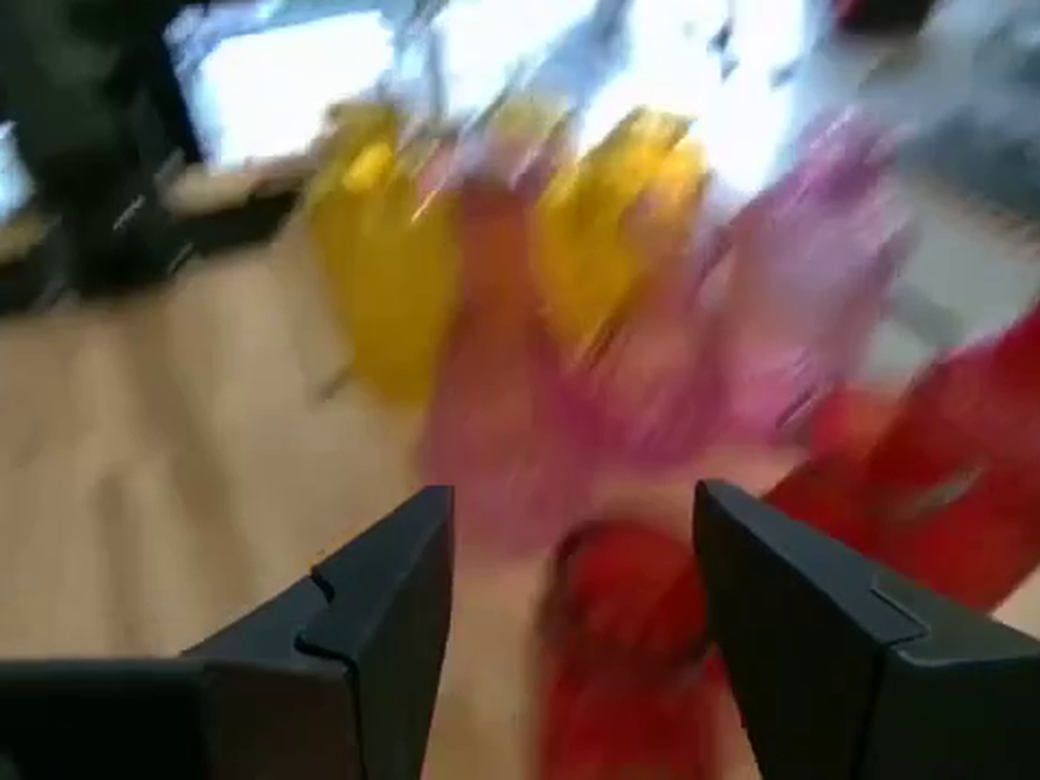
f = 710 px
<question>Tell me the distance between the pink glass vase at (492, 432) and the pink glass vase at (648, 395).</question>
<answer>5.9 cm</answer>
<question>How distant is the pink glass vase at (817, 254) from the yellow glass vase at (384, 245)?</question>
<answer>15.7 cm</answer>
